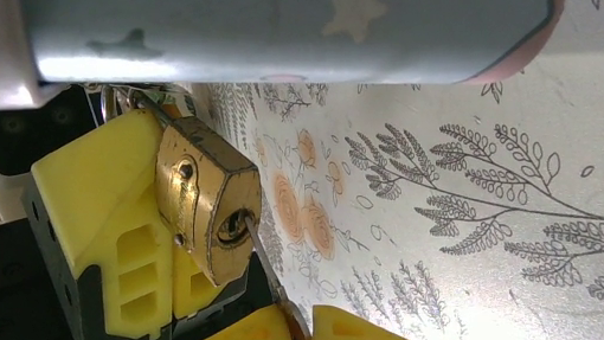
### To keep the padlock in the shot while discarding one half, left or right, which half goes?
right

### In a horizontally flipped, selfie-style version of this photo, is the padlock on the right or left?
right

